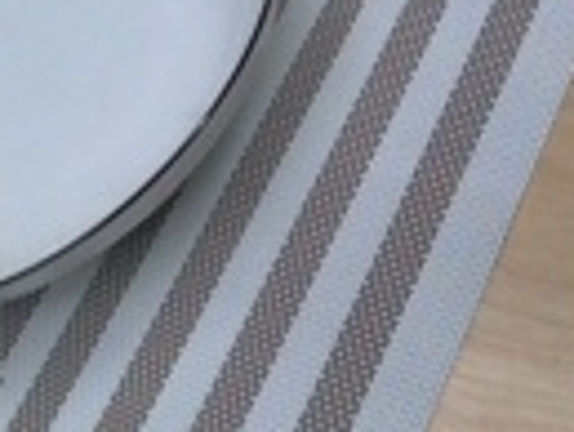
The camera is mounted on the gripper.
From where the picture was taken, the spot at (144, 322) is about 9.1 inches away.
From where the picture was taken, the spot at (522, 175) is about 8.6 inches away.
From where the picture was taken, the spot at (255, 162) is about 9.6 inches away.
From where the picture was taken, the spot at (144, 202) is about 8.8 inches away.
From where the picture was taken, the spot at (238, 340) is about 8.7 inches away.
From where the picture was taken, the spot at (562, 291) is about 8.0 inches away.
